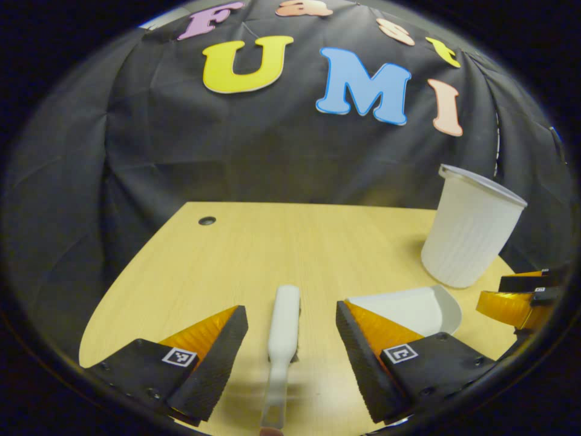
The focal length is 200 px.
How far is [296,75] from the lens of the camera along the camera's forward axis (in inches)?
16.92

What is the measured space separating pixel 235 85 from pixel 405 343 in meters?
0.667

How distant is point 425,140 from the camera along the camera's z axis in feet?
1.727

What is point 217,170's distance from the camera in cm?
59.5

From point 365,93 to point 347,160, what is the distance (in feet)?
0.873

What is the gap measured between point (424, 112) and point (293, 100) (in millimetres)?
475

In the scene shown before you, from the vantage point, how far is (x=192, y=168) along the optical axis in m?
0.586

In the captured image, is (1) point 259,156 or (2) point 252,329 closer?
(2) point 252,329

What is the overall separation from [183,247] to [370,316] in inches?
16.33

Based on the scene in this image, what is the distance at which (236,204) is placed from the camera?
2.036 ft

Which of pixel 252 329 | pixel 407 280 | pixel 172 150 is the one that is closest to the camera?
pixel 252 329

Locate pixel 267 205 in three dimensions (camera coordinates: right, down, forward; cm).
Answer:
(-7.5, -4.6, 61.9)

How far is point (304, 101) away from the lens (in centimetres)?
48.2

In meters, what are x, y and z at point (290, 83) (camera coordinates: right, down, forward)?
(0.003, -0.457, 0.446)

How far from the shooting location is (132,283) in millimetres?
270

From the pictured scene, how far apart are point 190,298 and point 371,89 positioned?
0.755 metres

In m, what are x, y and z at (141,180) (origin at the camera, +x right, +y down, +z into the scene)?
(-0.581, -0.172, 0.578)

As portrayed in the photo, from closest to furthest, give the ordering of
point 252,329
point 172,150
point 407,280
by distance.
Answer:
point 252,329 < point 407,280 < point 172,150

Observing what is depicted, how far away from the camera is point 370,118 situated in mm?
499

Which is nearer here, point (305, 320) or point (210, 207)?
point (305, 320)

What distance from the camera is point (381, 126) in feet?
1.690

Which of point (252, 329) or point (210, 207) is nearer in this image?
point (252, 329)

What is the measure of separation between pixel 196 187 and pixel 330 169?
46.5 centimetres
